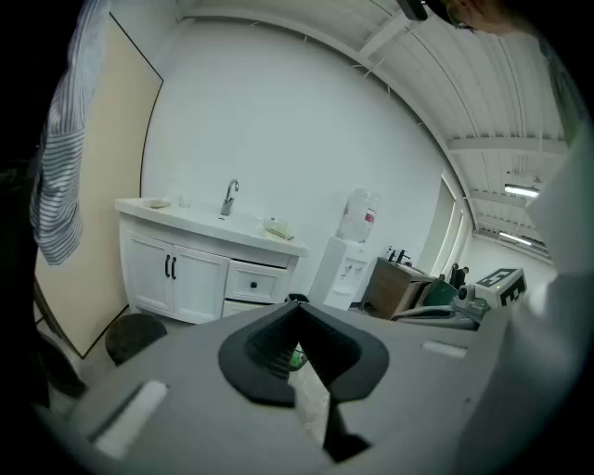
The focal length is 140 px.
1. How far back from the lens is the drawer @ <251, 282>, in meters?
Roughly 0.672m from the viewpoint.
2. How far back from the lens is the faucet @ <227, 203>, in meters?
Roughly 0.868m from the viewpoint.
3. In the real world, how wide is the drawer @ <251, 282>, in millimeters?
Something like 304mm.
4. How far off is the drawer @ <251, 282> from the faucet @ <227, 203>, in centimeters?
~54.4cm
